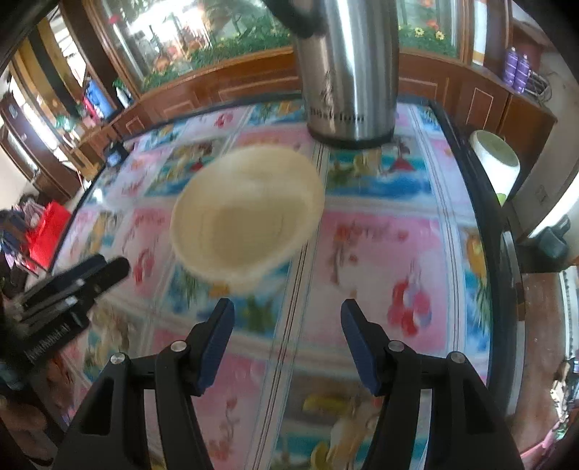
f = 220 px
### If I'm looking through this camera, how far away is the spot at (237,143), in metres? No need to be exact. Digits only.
0.31

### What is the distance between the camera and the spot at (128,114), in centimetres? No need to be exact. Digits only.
95

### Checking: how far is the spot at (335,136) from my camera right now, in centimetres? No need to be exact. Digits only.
24

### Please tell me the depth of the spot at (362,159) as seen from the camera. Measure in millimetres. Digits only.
242

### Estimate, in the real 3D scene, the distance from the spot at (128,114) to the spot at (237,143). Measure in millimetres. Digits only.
1309

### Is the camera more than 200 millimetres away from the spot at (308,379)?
no

